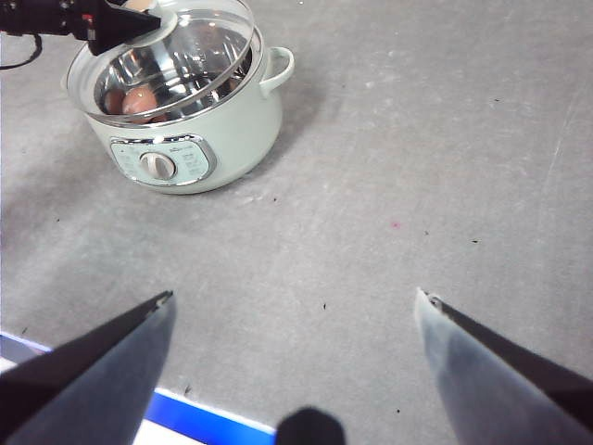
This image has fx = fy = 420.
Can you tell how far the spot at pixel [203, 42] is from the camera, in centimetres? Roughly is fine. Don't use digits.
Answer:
fifty-seven centimetres
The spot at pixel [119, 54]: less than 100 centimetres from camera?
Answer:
yes
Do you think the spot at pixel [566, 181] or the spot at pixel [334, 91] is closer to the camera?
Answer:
the spot at pixel [566, 181]
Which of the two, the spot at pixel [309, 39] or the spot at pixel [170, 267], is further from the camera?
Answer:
the spot at pixel [309, 39]
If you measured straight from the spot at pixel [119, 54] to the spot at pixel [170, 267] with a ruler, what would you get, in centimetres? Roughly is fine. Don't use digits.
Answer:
twenty-nine centimetres
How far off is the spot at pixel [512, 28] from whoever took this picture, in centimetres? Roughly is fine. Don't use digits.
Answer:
sixty-eight centimetres
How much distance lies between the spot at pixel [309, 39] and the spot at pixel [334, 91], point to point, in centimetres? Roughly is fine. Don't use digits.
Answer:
fifteen centimetres
